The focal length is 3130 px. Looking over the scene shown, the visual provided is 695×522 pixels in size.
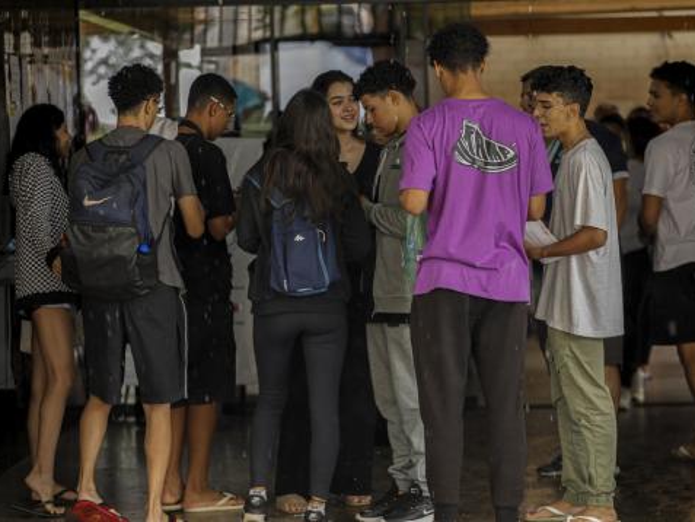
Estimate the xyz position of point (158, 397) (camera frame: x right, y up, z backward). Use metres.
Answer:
(-0.75, -0.54, -12.39)

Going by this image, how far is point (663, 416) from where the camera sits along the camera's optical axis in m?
18.3

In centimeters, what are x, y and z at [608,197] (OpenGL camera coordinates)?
(103, 25, -1232)

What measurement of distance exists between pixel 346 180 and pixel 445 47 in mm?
1288

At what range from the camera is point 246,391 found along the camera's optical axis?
19352mm

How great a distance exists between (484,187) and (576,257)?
134 cm

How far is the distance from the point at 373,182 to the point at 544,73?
93 cm

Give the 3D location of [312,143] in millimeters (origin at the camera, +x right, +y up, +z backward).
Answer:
(-138, 462, -12323)

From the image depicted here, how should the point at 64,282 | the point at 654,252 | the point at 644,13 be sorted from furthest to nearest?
the point at 644,13 → the point at 654,252 → the point at 64,282

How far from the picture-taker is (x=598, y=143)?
1306 cm

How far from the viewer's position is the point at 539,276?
14.7 meters

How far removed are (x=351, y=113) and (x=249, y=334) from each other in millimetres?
5258

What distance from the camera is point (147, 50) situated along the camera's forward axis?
19.0 metres

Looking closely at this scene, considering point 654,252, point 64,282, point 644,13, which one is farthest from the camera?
point 644,13

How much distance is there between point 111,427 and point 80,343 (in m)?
0.55

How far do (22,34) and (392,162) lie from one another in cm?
350

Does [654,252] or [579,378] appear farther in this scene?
[654,252]

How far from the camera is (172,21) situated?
1908cm

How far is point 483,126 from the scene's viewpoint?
36.4ft

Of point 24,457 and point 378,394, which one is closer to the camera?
point 378,394

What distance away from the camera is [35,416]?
1432 centimetres

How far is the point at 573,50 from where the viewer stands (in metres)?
21.8

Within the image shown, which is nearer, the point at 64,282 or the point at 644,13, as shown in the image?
the point at 64,282
